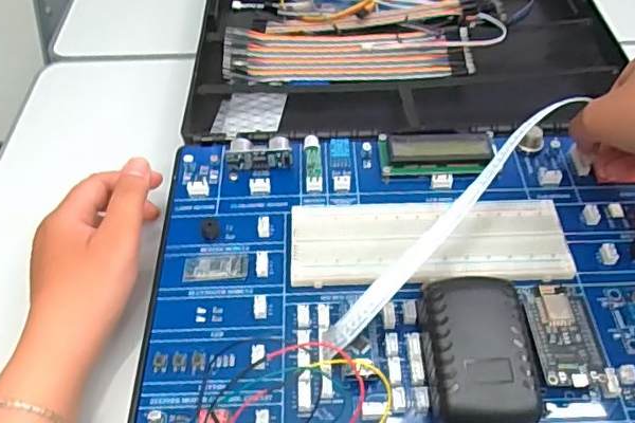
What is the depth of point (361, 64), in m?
0.51
